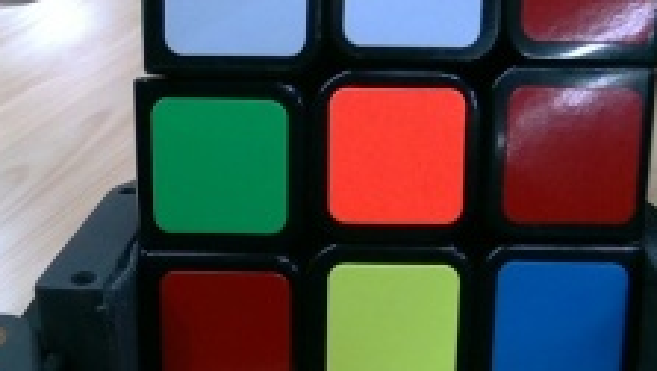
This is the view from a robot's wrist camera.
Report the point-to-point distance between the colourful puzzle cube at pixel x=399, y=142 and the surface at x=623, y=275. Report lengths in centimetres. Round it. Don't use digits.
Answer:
three centimetres
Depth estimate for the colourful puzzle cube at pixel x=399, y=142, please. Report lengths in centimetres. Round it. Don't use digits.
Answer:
eight centimetres
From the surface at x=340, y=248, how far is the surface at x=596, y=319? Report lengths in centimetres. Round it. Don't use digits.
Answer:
three centimetres
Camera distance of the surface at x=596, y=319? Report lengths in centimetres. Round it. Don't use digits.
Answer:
eight centimetres
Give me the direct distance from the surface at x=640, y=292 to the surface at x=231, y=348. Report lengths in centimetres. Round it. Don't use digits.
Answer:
five centimetres
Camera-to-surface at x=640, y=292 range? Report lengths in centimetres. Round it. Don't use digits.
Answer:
eight centimetres
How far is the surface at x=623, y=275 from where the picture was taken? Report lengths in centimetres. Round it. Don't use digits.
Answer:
eight centimetres
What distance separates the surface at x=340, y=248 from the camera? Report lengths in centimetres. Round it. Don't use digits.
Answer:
eight centimetres
